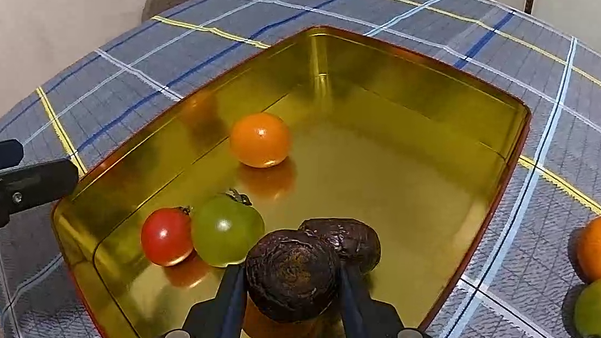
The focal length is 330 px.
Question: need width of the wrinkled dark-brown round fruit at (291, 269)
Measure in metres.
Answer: 0.032

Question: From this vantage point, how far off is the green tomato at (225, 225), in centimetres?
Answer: 15.5

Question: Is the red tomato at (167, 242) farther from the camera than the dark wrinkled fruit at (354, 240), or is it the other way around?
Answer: red tomato

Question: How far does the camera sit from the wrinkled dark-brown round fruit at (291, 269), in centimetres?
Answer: 11.3

